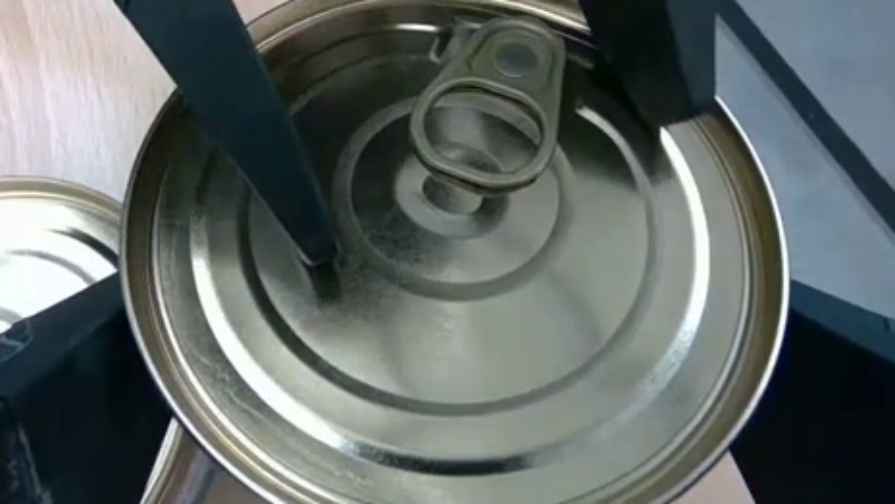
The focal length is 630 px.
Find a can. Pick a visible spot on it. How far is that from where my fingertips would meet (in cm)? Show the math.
Where the fingertips would meet: pixel (452, 279), depth ≈ 10.9 cm
Can: pixel (512, 366), depth ≈ 7.7 cm
Ahead = object depth - fingertip depth = 7.7 - 10.9 = -3.2 cm
Right of the fingertips ≈ 0.4 cm
Down from the fingertips ≈ 0.5 cm
Total distance = sqrt(ahead^2 + right^2 + down^2) = sqrt((-3.2)^2 + 0.4^2 + 0.5^2) = 3.3 cm
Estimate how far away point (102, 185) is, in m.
0.19
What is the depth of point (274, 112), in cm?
8.4
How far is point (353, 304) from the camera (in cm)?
8.1
